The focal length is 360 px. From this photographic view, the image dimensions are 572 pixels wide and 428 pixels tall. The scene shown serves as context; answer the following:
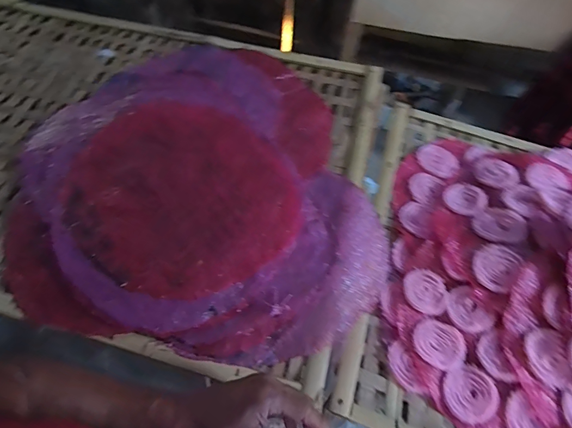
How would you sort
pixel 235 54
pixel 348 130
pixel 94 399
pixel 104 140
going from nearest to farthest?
pixel 94 399, pixel 104 140, pixel 348 130, pixel 235 54

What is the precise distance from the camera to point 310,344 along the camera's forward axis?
0.485 meters

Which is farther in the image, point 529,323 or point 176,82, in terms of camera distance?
point 176,82

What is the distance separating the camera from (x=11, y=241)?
1.684ft

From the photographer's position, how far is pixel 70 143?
586mm

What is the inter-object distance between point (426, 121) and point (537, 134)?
77.4cm

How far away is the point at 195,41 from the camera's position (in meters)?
0.740

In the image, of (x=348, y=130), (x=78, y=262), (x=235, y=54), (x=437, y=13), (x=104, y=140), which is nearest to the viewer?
(x=78, y=262)

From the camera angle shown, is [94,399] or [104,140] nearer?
[94,399]

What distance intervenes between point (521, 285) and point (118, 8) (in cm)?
177.3

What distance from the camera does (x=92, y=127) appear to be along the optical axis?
0.600 metres

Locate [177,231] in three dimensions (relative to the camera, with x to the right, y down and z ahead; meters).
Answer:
(-0.158, 0.025, 0.514)

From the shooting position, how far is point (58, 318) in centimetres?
46.5

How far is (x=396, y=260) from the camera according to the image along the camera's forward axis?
1.919 ft

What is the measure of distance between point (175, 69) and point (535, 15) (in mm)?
1162

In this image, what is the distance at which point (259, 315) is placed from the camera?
19.00 inches

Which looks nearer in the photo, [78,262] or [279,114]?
[78,262]

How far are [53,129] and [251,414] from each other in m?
0.567

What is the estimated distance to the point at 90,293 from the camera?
466 mm

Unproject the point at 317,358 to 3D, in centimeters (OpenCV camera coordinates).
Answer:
(4.0, 19.0, 47.1)

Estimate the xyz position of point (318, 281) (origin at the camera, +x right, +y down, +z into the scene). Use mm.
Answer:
(46, 97, 515)

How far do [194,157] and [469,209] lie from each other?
1.554ft

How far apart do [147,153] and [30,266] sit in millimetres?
231
